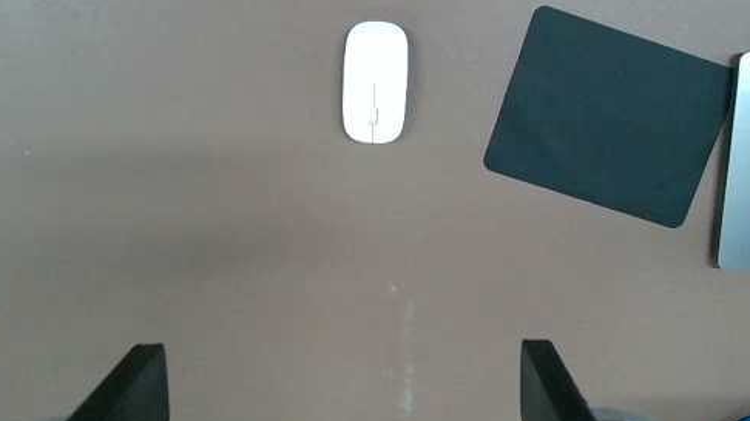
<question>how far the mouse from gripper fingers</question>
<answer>The mouse lies roughly 39.9 cm from the fingertips.</answer>
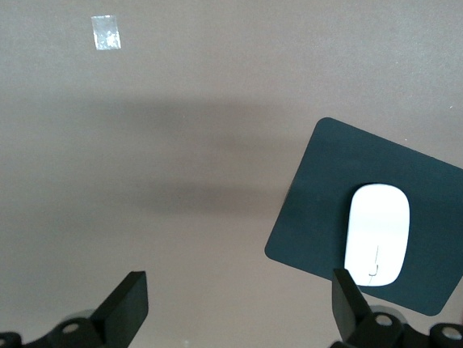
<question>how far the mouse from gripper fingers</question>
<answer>The mouse lies roughly 15.9 cm from the fingertips.</answer>
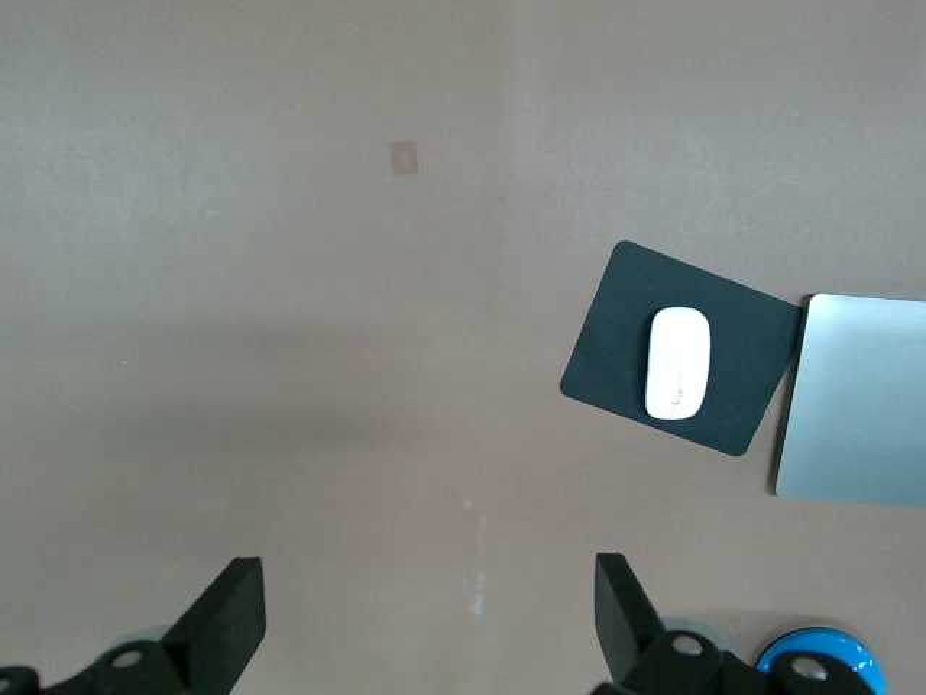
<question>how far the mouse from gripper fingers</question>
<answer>The mouse lies roughly 43.4 cm from the fingertips.</answer>
